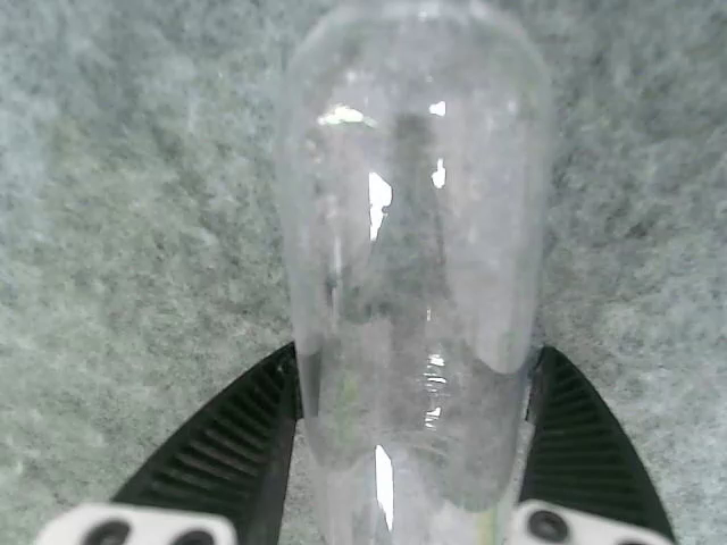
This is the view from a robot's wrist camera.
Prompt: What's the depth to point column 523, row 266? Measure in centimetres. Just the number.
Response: 10.8

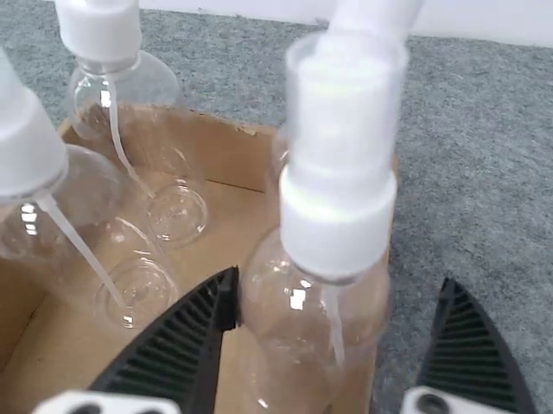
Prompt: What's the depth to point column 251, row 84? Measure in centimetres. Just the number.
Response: 37.2

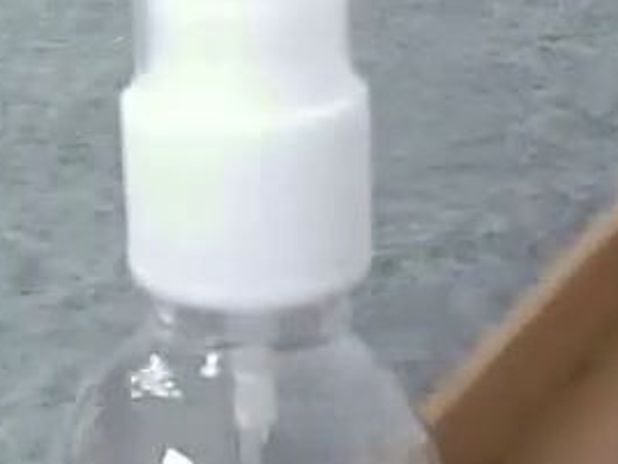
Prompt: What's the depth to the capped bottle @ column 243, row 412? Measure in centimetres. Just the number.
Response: 10.1

